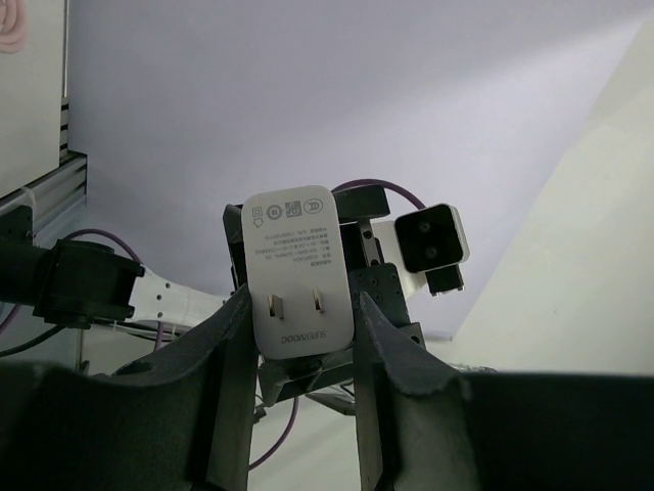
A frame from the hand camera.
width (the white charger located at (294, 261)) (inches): 1.3
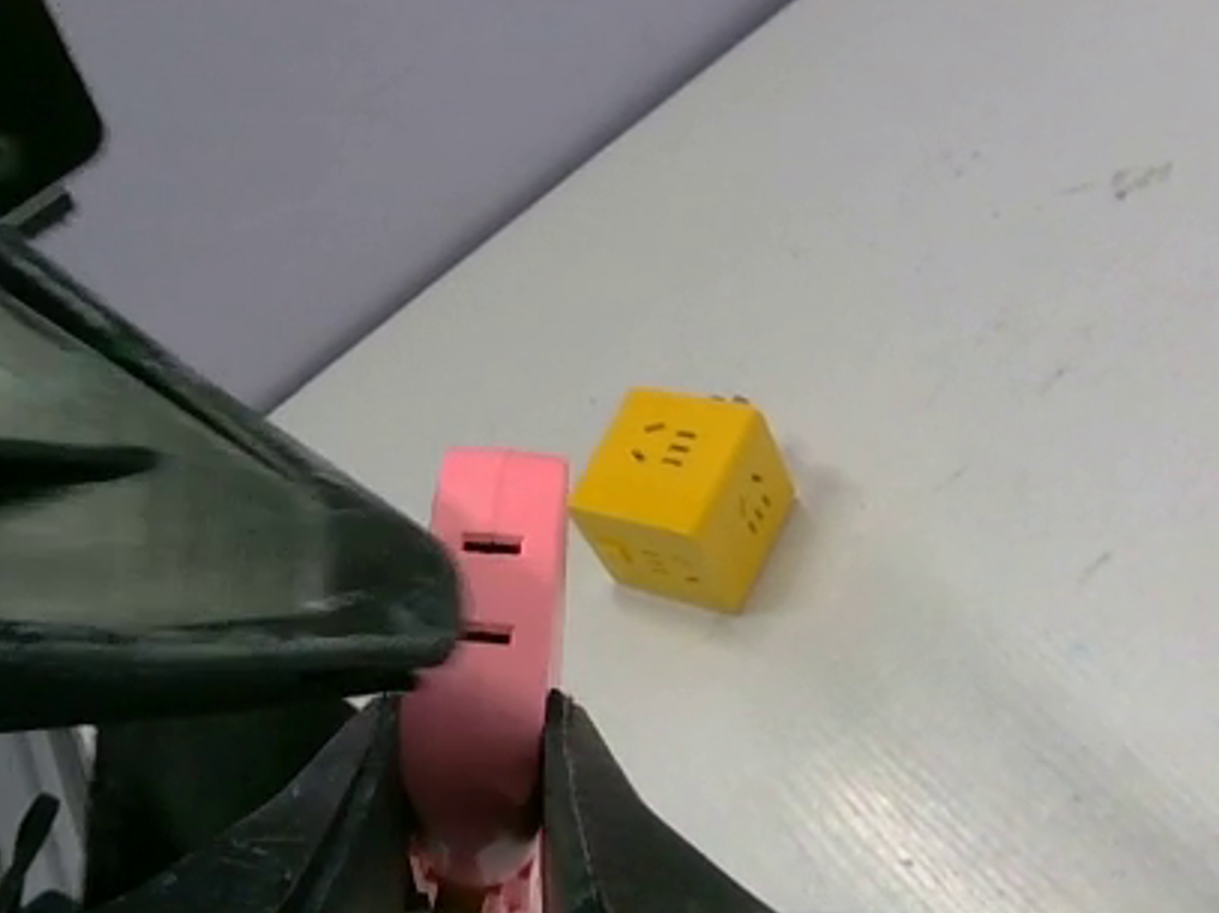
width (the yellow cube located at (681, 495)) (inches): 3.1
